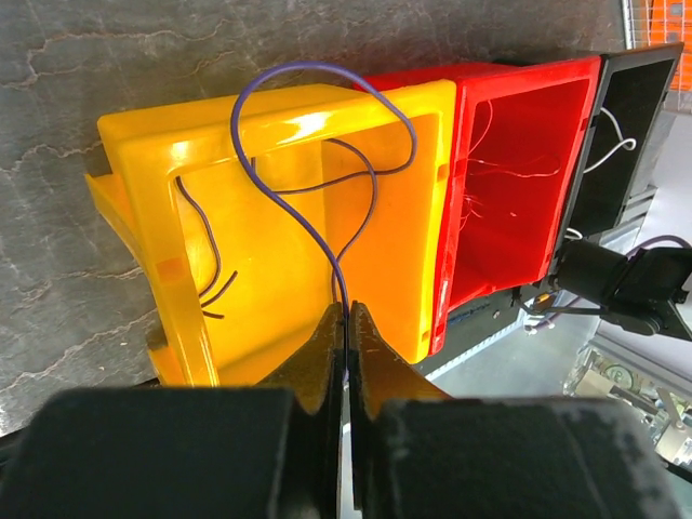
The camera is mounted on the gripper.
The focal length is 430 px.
Question: Could you check if the yellow bin at [277, 297] is to the left or right of the red bin at [520, 116] in this image?
Answer: left

Question: Does moving the gripper forward 10 centimetres result in the fingertips passing the red bin at [520, 116]?
Answer: No.

Question: Will moving the gripper forward by 3 centimetres overshoot the yellow bin at [277, 297] at the fingertips?
Answer: No.

